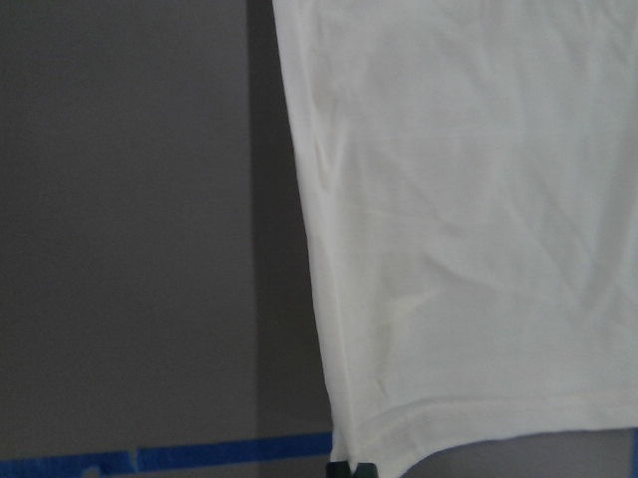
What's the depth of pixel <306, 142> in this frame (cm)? 19 centimeters
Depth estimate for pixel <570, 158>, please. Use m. 0.21 meters
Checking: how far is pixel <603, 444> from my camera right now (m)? 0.22 meters
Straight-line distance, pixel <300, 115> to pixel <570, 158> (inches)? 5 inches
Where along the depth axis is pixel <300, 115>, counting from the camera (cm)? 19 centimeters
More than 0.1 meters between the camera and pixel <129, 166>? yes
